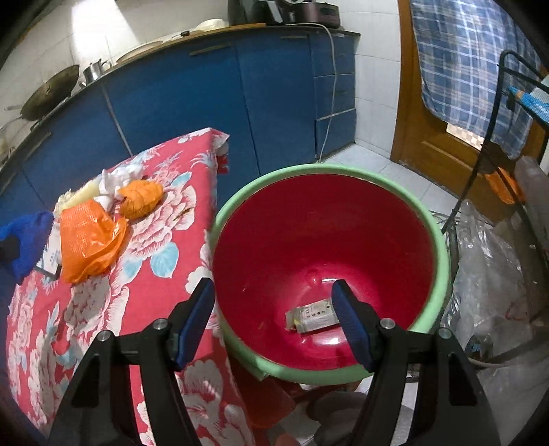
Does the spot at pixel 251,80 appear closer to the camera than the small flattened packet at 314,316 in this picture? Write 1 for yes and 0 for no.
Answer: 0
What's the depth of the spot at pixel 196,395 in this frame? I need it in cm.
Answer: The camera sees the spot at pixel 196,395 at a depth of 9.5cm.
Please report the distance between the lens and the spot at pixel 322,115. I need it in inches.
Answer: The spot at pixel 322,115 lies at roughly 39.2in from the camera.
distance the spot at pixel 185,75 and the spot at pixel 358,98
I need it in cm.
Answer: Taking depth into account, the spot at pixel 185,75 and the spot at pixel 358,98 are 102.9cm apart.
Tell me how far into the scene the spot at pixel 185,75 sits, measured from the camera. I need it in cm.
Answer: From where the picture was taken, the spot at pixel 185,75 is about 51.3cm away.
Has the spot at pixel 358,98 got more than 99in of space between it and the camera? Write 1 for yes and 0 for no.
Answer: 0
